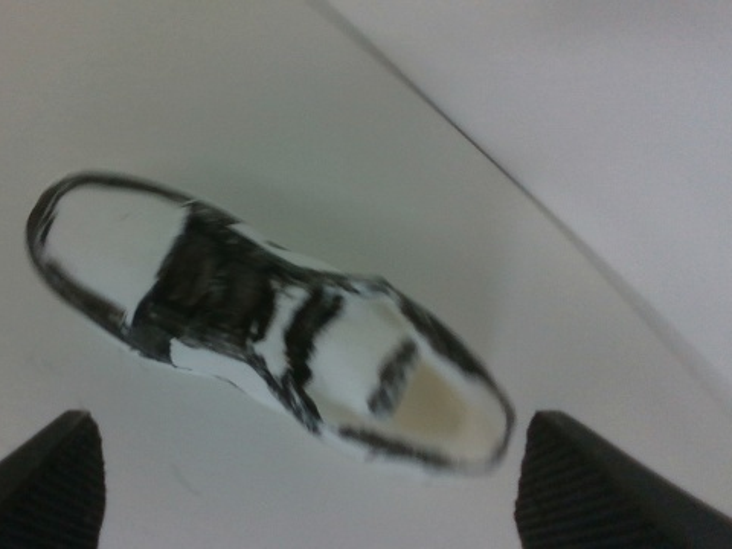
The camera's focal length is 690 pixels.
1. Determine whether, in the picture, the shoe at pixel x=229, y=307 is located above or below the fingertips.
Above
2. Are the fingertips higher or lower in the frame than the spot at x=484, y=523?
Higher
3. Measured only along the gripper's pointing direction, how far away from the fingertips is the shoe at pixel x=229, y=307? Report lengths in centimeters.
7.9 centimeters
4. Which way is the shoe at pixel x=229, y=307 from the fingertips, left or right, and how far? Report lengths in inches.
Left: 0.8 inches
